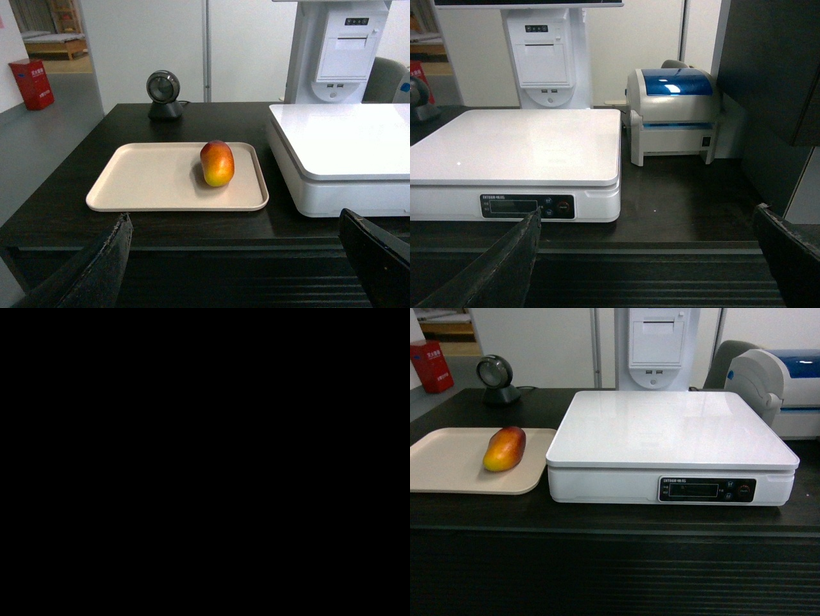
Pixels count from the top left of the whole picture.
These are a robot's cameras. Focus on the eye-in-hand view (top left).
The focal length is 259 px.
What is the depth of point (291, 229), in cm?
38.0
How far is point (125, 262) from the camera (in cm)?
9.2
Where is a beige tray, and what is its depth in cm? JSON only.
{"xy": [148, 182], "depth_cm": 47.9}
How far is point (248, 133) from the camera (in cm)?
65.6
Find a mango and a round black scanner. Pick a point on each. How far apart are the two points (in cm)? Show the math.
Mango: at (218, 163), depth ≈ 44.2 cm
Round black scanner: at (164, 95), depth ≈ 71.9 cm
Offset across the image ≈ 23.3 cm
Depth offset = 71.9 − 44.2 = 27.7 cm
Distance = √(offset across the image² + depth offset²) = √(23.3² + 27.7²) = 36.2 cm
